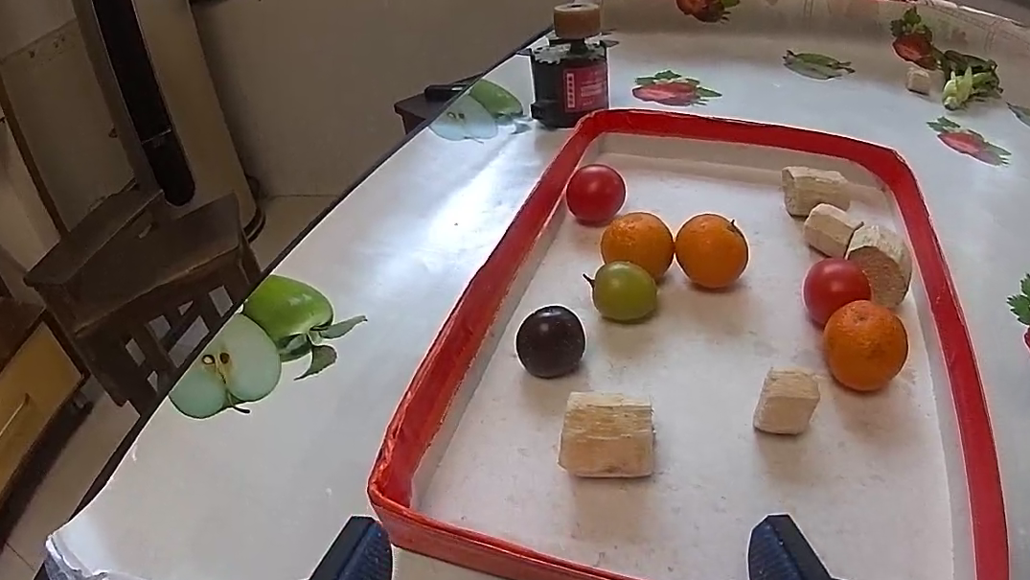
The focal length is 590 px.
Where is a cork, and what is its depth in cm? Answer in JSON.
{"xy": [576, 21], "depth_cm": 36.8}
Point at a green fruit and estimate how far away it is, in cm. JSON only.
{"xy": [625, 291], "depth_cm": 25.0}
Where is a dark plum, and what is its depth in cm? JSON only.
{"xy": [551, 341], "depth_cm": 23.0}
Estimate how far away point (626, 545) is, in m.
0.188
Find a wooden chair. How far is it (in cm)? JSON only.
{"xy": [139, 277], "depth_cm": 91.3}
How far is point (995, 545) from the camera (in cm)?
14.5
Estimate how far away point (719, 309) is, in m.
0.265
